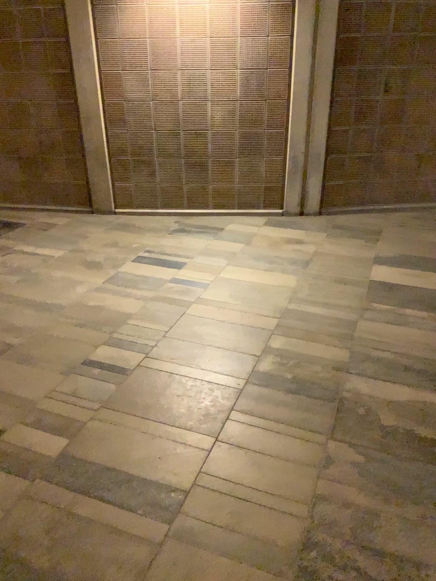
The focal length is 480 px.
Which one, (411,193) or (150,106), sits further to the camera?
(411,193)

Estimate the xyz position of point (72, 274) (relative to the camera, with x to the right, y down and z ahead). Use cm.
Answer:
(-109, -7, 364)

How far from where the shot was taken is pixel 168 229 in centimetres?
447

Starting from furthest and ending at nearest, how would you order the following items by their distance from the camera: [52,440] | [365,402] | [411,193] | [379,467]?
[411,193] > [365,402] > [52,440] > [379,467]

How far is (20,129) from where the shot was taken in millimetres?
4598

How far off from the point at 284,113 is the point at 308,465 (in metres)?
3.31

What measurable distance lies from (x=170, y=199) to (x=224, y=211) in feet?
1.83

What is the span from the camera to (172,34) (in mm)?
4125

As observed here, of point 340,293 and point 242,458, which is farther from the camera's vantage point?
point 340,293

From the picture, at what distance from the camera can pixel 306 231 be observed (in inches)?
173

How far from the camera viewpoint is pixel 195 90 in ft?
14.2

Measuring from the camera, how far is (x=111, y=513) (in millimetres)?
1790

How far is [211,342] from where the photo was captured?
2.81m

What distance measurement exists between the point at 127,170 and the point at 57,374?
266cm

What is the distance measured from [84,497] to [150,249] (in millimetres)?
2466

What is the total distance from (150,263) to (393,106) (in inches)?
105

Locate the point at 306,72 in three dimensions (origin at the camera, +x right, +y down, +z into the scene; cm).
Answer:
(78, -184, 420)

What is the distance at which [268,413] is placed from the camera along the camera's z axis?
227cm

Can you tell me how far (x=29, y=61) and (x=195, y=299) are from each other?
9.17ft

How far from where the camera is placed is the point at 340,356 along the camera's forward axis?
2674 mm

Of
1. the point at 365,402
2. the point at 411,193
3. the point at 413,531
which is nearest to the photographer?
the point at 413,531

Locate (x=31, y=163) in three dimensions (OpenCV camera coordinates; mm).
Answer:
(-1820, -1187, 4742)
